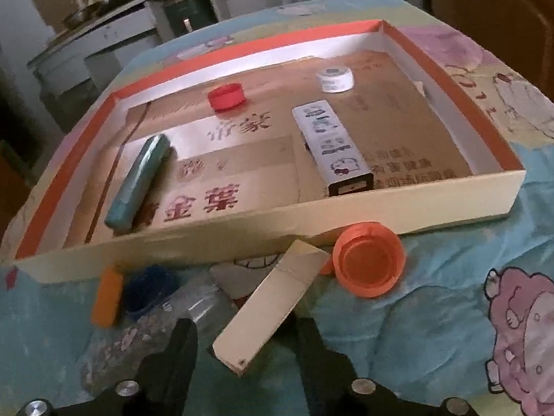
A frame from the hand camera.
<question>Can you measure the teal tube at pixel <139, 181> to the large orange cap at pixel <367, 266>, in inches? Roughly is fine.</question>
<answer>Just about 6in.</answer>
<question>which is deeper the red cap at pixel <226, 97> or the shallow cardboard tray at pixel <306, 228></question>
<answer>I think the red cap.</answer>
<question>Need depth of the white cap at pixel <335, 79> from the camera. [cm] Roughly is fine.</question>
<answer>Depth: 20cm.</answer>
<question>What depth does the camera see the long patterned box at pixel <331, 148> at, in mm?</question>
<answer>It's about 163mm away.</answer>
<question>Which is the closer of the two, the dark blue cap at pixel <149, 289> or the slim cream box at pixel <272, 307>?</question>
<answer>The slim cream box, by the look of it.</answer>
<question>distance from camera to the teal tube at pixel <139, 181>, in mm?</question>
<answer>Around 202mm.</answer>
